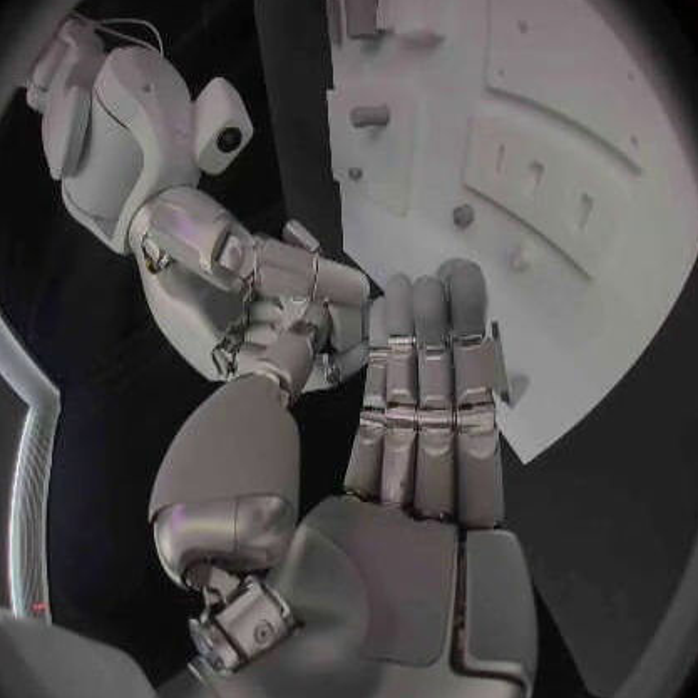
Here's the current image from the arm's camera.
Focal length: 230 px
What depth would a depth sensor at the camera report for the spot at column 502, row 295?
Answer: 16.7 centimeters
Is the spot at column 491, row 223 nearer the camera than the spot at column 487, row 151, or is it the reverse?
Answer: the spot at column 487, row 151
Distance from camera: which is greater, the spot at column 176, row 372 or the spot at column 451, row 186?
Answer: the spot at column 176, row 372
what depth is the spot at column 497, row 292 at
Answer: 17.0 centimeters
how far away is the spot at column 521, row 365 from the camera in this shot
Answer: 17.3 centimeters
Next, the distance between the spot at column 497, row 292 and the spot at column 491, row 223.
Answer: 4.6 centimeters
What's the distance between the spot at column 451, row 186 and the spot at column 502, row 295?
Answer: 8.4 centimeters
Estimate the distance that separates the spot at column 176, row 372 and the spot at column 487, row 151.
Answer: 113.1 centimeters
